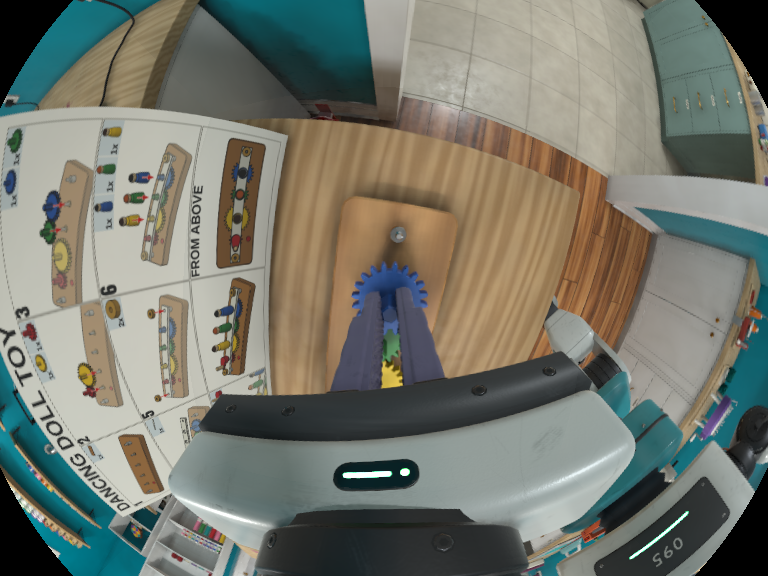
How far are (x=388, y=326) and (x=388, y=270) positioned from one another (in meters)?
0.05

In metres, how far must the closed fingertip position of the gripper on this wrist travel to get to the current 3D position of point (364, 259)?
0.06

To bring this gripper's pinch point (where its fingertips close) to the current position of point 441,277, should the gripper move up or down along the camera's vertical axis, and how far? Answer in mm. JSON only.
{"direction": "up", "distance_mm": 23}

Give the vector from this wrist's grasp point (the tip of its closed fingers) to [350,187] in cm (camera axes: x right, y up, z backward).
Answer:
(-3.8, 11.3, -3.3)

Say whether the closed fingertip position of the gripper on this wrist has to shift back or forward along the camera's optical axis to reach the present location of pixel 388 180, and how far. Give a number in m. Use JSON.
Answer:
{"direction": "forward", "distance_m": 0.031}

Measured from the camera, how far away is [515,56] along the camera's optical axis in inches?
30.93

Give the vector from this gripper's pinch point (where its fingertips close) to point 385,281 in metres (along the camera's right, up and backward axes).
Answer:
(-0.003, 0.018, 0.000)

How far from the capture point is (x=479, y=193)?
9.45 inches

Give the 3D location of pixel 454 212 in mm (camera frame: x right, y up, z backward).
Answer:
(72, 77, -247)

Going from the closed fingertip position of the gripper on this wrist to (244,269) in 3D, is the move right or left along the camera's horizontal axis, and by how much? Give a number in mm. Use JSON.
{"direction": "left", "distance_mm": 147}

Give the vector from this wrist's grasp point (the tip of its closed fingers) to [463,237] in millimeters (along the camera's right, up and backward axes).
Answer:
(79, 65, -47)

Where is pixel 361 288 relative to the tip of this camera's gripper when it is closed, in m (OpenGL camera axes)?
(-0.023, 0.012, -0.002)

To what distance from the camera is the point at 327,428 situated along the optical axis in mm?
62

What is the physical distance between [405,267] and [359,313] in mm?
56

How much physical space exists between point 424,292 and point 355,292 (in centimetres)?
5.9

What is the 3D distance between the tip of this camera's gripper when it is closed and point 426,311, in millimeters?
61

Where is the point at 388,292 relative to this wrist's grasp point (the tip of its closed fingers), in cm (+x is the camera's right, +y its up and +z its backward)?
(-0.1, 0.9, -0.3)

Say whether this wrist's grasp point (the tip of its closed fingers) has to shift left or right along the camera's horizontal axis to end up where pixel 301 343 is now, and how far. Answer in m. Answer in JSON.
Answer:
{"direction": "left", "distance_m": 0.106}

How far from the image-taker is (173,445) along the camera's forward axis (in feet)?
0.60

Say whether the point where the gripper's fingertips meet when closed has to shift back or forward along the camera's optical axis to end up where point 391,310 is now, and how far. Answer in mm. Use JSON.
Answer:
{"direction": "back", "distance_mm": 22}
